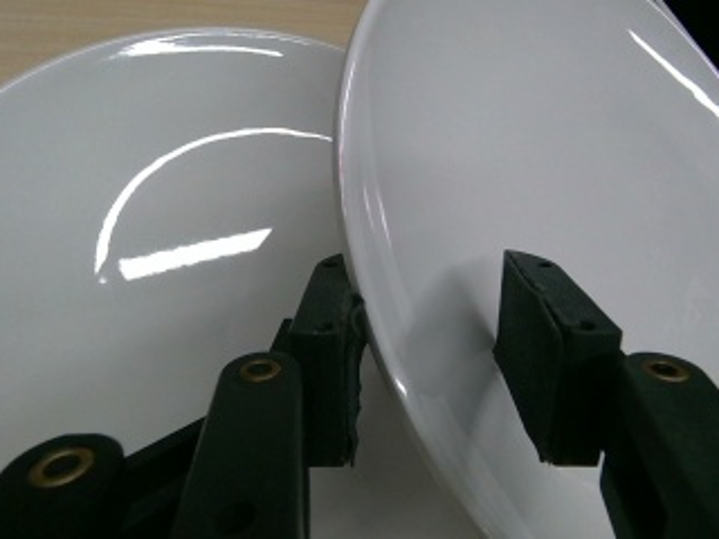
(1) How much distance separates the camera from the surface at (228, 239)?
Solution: 15.0 cm.
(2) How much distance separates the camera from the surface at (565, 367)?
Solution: 6.8 cm.
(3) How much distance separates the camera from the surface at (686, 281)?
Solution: 15.8 cm.
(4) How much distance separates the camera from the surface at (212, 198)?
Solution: 15.3 cm.
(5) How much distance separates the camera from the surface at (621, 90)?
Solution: 16.5 cm.
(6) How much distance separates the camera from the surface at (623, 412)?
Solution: 6.3 cm.
